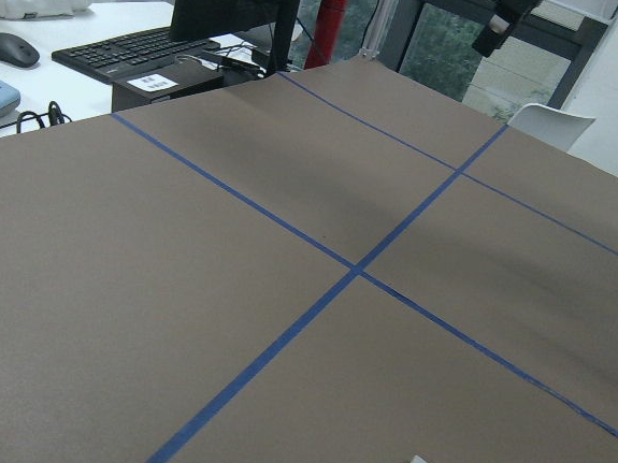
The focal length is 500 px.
Say the depth of the spot at pixel (583,404). Tell me briefly. Approximately 486 mm.
From the camera, how far is the spot at pixel (359,67)? Tell me briefly. Roughly 1189 mm.
what is distance between the spot at pixel (441,255) and the spot at pixel (583,404)
Answer in a sentence. It comes to 224 mm.
